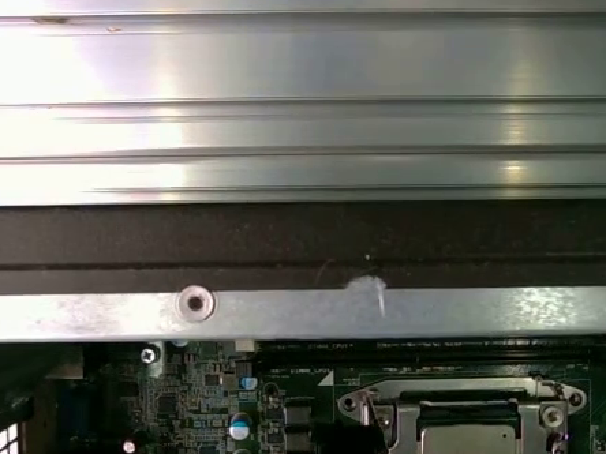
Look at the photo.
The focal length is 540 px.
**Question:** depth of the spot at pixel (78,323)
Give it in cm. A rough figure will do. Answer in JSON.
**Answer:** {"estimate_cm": 7}

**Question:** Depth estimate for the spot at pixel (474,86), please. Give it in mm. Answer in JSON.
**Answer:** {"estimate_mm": 233}

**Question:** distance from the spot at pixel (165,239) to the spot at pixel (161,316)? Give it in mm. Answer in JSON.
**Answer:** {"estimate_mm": 11}

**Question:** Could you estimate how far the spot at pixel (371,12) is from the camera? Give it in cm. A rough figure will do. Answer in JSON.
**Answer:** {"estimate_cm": 23}

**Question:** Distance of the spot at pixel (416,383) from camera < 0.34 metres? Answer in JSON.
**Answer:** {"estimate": true}

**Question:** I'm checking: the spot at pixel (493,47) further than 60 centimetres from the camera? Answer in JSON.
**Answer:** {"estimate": false}

